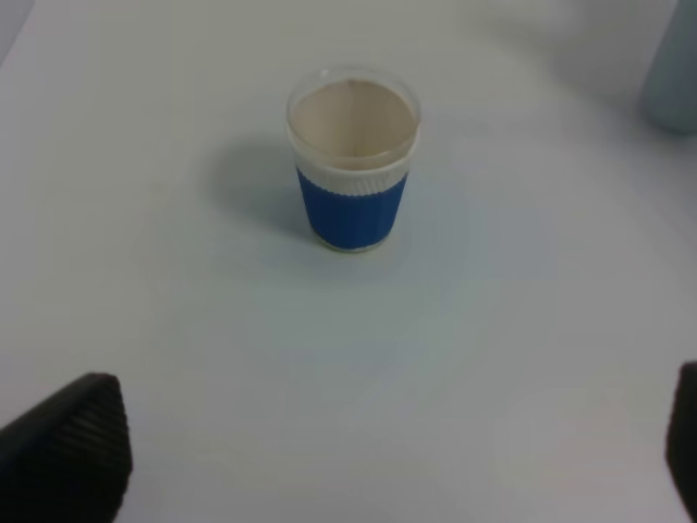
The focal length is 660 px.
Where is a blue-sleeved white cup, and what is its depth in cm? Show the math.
Position in the image: (354, 117)
Edges: (353, 68), (353, 251)
Span in pixels = 251 - 68 = 183 px
Real span ≈ 11.2 cm
Distance from the camera = focal length * real span / span in pixels = 660 * 11.2 / 183 = 40.4 cm
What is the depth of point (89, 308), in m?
0.397
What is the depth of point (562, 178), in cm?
46.8
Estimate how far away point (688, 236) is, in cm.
43.5
